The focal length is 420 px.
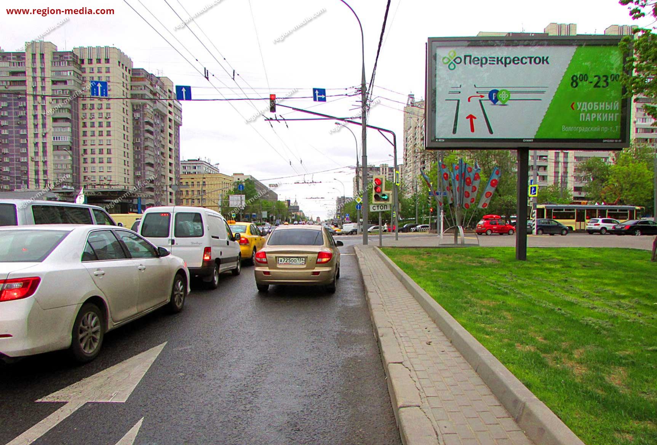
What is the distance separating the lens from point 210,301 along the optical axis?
26.1 ft

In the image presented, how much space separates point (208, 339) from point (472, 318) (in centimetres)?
347

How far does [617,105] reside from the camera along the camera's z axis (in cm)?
1235

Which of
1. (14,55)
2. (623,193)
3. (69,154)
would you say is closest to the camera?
(623,193)

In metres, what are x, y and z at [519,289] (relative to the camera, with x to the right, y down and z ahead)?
(3.59, 1.25, 7.82)

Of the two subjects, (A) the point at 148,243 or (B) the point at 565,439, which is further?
(A) the point at 148,243

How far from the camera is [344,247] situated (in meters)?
23.3

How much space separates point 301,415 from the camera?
10.9 ft

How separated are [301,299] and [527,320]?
166 inches

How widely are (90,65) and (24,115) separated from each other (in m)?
14.5

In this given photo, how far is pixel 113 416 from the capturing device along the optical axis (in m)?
3.28

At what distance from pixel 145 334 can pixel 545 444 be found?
4877 millimetres

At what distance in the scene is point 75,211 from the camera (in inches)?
338

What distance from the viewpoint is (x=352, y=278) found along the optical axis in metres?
11.2

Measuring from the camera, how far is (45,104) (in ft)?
229

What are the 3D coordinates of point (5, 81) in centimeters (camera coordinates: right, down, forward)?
(-4943, -2154, 6369)

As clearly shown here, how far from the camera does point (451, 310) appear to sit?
600 cm

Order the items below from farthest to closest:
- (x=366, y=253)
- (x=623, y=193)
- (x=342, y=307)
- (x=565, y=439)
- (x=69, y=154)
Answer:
(x=69, y=154), (x=623, y=193), (x=366, y=253), (x=342, y=307), (x=565, y=439)

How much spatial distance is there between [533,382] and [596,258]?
11.9 m

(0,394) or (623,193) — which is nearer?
(0,394)

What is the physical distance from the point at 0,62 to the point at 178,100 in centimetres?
6981

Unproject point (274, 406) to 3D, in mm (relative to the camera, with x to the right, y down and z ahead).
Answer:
(-450, 1540, 3494)
